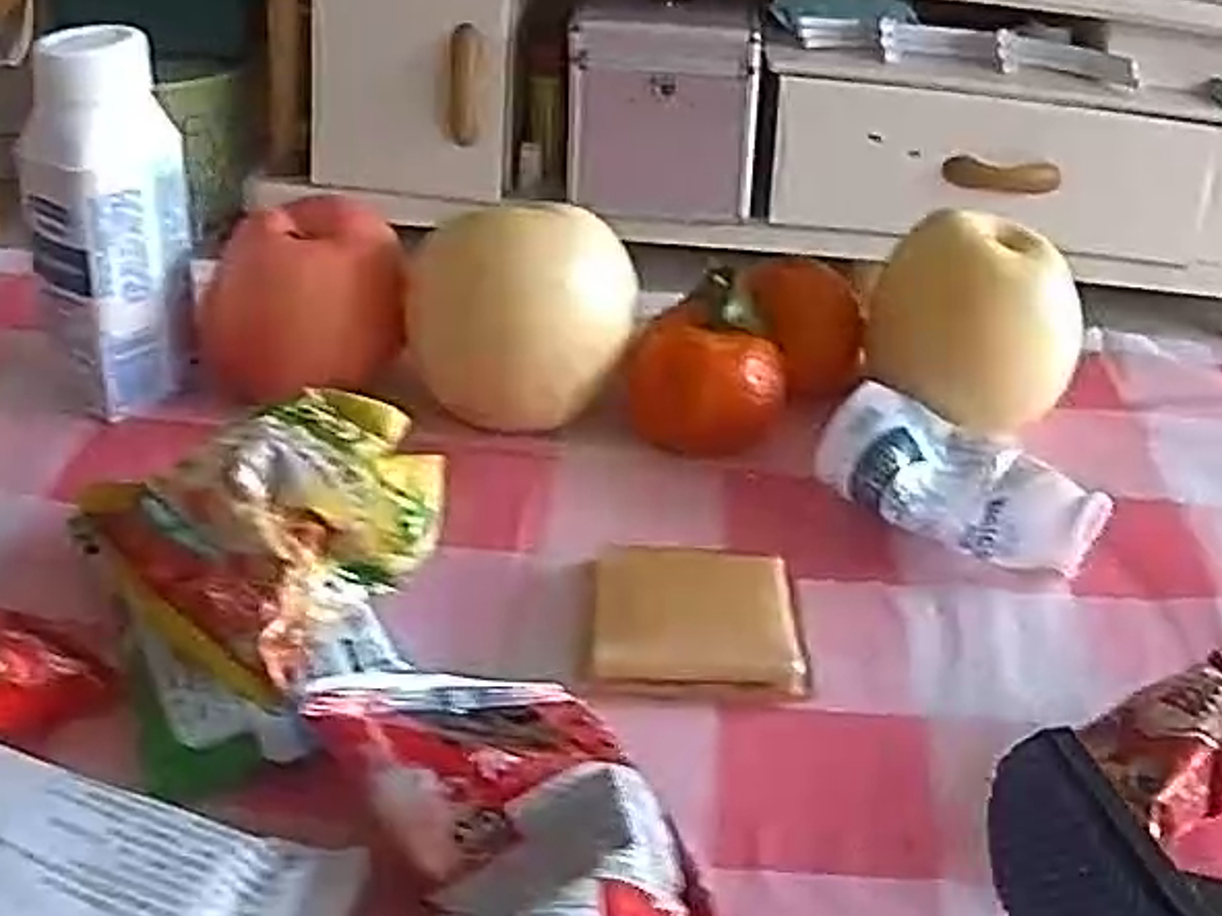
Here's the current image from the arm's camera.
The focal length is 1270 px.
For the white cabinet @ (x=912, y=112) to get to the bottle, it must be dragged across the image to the left.
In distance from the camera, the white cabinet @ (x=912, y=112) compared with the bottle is farther.
